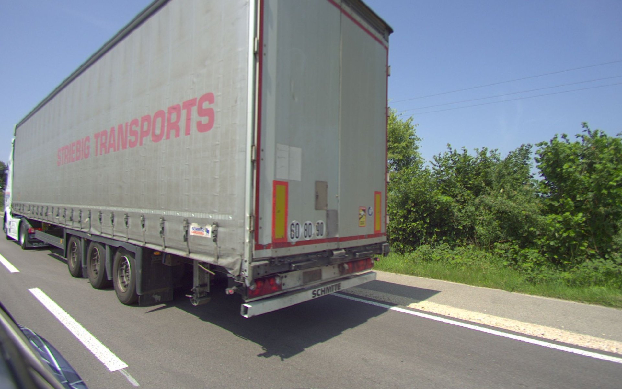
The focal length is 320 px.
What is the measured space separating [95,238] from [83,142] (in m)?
2.19

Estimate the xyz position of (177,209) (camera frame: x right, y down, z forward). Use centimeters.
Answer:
(-135, 17, 340)

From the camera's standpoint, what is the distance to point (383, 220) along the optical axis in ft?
6.38

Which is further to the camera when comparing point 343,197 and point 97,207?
point 97,207

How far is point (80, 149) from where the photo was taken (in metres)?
6.00

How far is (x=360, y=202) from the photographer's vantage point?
6.68 ft

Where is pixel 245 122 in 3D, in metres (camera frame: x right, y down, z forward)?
(-0.51, -0.58, 2.70)

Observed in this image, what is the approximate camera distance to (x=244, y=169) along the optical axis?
2.67 metres

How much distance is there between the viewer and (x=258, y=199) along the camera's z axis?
2.58 metres

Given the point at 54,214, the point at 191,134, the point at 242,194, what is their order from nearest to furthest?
the point at 242,194
the point at 191,134
the point at 54,214

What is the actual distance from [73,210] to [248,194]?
5.17 metres

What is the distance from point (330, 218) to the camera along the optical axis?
2126 millimetres

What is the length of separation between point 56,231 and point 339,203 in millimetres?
9128

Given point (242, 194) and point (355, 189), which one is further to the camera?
point (242, 194)

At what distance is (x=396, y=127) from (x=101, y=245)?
10068 mm

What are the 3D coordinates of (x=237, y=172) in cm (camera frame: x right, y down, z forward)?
(-58, -17, 274)

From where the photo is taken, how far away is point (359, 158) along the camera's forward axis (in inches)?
81.3

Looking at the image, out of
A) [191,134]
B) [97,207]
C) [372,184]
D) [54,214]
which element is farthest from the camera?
[54,214]

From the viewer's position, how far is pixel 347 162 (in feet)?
7.00

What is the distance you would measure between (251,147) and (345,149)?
895mm

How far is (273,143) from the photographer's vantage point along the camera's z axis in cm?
254

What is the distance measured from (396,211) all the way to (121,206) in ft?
12.6

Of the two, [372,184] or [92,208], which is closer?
[372,184]
